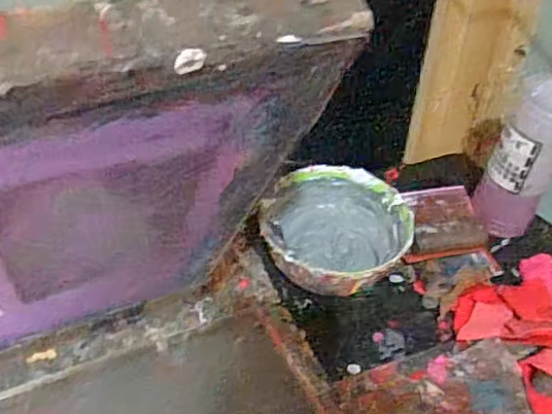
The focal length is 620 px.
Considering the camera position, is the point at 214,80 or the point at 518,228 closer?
the point at 214,80

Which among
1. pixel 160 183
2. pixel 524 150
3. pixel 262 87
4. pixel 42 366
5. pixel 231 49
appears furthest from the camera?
pixel 524 150

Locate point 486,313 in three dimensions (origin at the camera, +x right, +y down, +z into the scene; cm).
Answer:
(23.9, 12.1, 67.8)

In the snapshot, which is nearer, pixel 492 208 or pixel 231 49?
pixel 231 49

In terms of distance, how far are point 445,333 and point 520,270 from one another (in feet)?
0.512

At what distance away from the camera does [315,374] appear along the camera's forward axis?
636 millimetres

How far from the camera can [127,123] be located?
29.9cm

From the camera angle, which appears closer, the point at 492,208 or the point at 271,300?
the point at 271,300

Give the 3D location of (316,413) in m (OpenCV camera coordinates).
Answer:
(0.041, 0.206, 0.597)

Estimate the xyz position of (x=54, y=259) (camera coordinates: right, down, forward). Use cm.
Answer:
(-15.1, 3.7, 43.2)

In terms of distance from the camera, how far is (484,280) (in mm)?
727

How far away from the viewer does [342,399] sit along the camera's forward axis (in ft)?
2.010

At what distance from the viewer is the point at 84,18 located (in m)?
0.260

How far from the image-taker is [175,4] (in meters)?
0.271

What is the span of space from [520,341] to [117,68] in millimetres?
549

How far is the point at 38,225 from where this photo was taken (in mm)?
369

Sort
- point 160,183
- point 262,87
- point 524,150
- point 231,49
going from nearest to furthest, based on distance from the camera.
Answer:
point 231,49 → point 262,87 → point 160,183 → point 524,150

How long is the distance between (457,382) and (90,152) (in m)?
0.475

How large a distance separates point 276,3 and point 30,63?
0.106 metres

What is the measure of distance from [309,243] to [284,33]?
0.476m

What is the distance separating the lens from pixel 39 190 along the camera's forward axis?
32.9cm

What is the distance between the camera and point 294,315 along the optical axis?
0.695 m

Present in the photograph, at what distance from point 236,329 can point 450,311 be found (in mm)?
248
